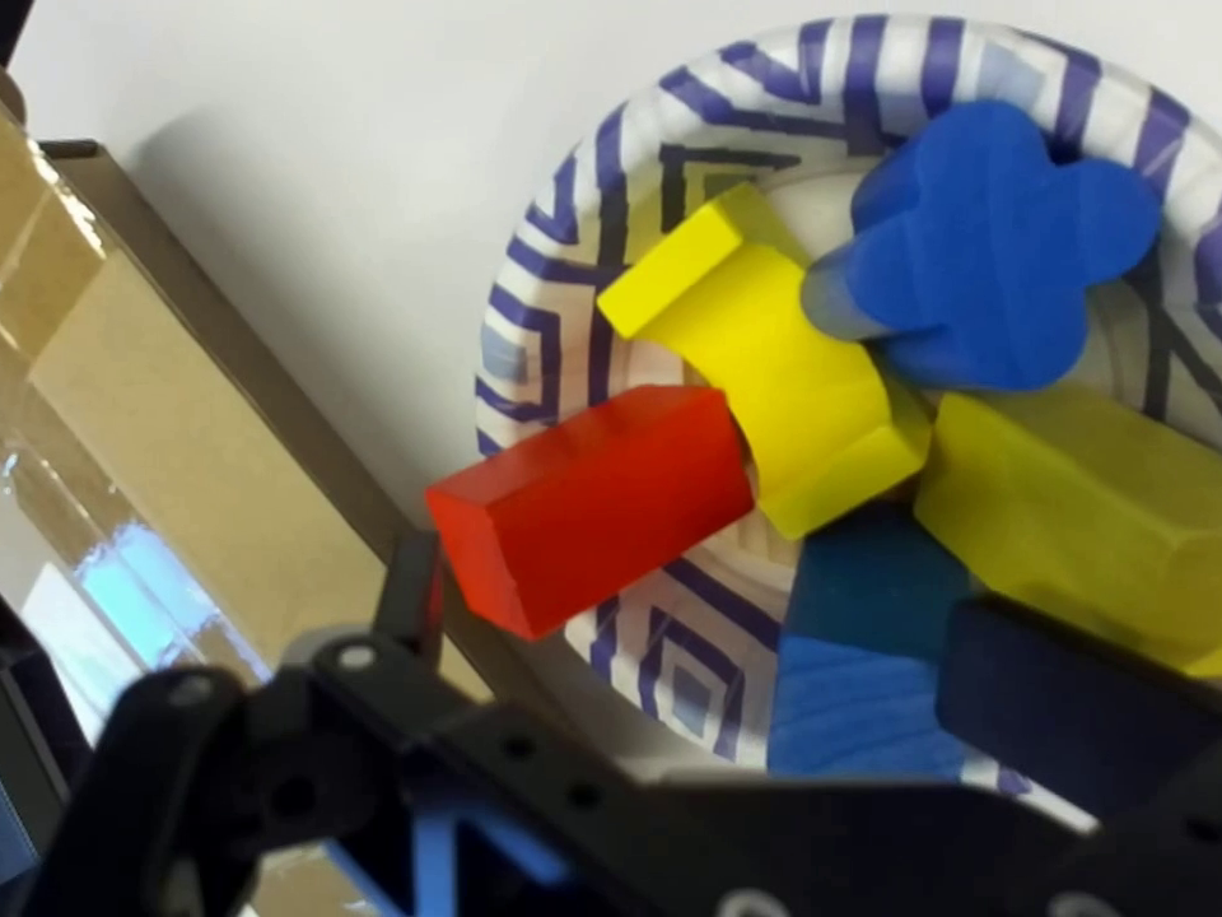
### If a card slides sideways across the lens and the thick yellow block @ (836, 431) is still visible after the red block @ (570, 513) is hidden, which side did the card come from, left or right?
Options: right | left
left

### For someone being photographed and looking back at this camera, is the thick yellow block @ (836, 431) on their right or left?
Options: left | right
left

### If the column index for the blue block @ (994, 227) were accidentally copied from the red block @ (570, 513), would it be too large or too small, with columns numbered left to right?
Options: too large | too small
too small

